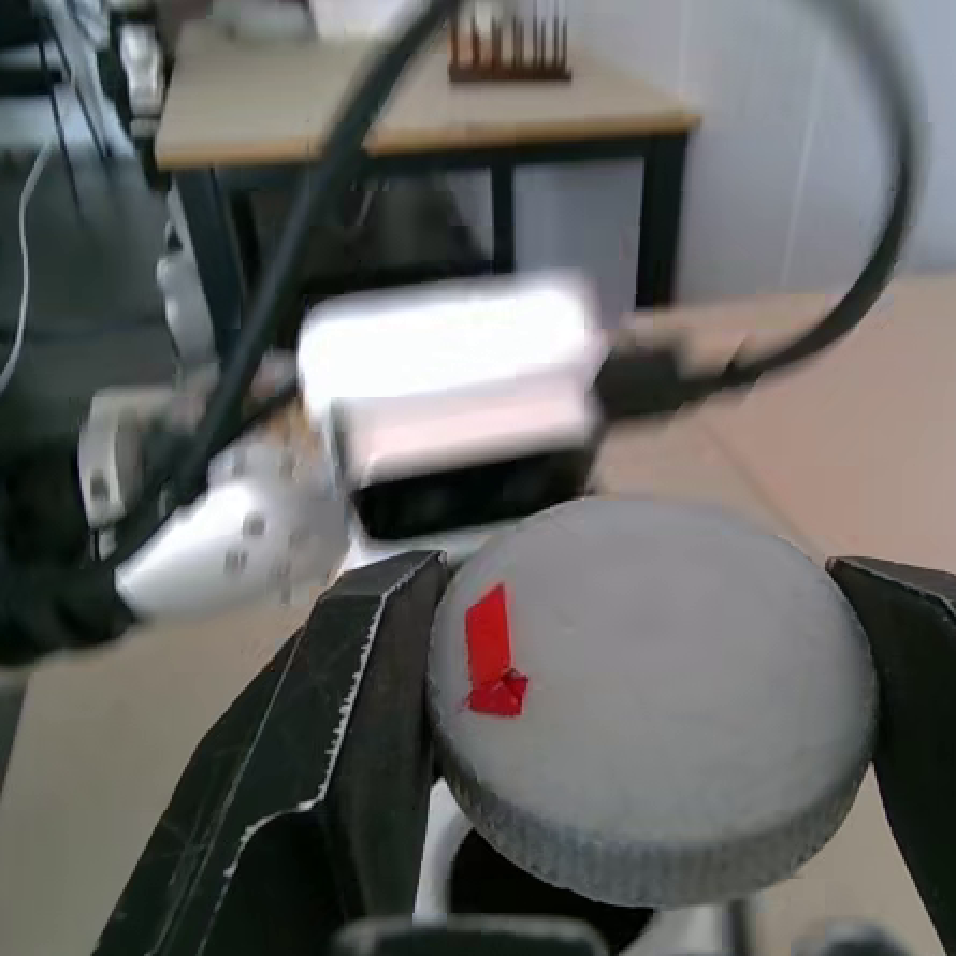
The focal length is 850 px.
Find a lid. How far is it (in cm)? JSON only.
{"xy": [649, 697], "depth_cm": 8.3}
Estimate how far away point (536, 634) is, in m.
0.09
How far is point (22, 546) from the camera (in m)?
0.22
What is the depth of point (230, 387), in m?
0.14
